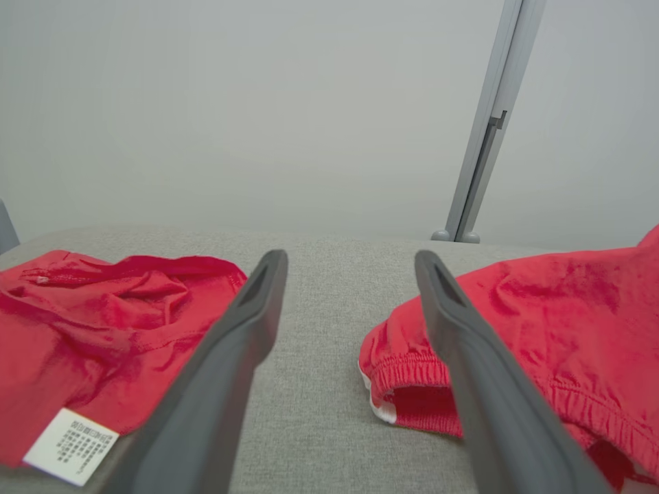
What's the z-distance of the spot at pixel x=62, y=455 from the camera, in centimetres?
It's 17 cm away.

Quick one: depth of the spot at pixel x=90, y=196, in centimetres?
73 cm or so.

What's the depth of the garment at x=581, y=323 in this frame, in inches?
Roughly 8 in.

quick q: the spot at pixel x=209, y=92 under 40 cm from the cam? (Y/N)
N.

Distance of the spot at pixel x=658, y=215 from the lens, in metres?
About 0.69 m.

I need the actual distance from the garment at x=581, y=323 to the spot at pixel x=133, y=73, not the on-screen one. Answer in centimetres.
Straight line: 74 cm.

